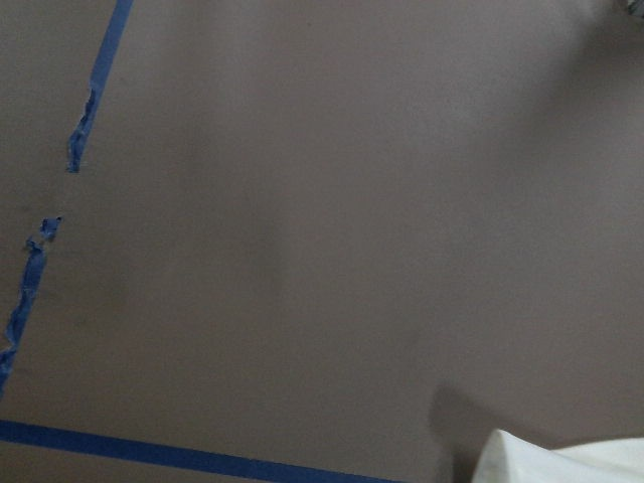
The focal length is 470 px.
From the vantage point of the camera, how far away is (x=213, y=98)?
0.987 ft

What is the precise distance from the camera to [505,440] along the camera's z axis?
273mm

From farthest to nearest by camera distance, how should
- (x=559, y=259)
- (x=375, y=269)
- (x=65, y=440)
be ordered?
1. (x=559, y=259)
2. (x=375, y=269)
3. (x=65, y=440)

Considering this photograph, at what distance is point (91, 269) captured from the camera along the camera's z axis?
265 mm

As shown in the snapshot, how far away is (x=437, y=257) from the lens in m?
0.302

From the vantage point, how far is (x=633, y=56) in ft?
1.213

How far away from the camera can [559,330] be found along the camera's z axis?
305mm

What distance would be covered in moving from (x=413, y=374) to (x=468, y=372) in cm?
3.6

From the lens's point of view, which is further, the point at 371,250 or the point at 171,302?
the point at 371,250

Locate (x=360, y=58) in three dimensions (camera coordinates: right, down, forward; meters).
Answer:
(0.027, -0.129, 0.326)

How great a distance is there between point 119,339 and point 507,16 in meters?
0.354

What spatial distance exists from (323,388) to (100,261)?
0.483 ft

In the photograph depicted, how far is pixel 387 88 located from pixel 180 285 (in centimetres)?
19.1

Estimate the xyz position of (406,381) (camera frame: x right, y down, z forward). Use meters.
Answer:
(0.050, 0.082, 0.280)

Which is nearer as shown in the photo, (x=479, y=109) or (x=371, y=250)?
(x=371, y=250)

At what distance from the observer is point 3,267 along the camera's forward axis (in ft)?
0.845

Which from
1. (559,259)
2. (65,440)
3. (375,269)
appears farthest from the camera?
(559,259)

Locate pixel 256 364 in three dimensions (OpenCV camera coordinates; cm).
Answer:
(-3.8, 6.9, 26.8)

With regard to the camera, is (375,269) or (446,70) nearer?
(375,269)

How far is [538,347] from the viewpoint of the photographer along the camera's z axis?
30.0cm

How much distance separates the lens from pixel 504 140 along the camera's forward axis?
331 millimetres

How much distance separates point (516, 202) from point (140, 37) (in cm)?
27.3

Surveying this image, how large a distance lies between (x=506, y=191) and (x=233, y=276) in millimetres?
193
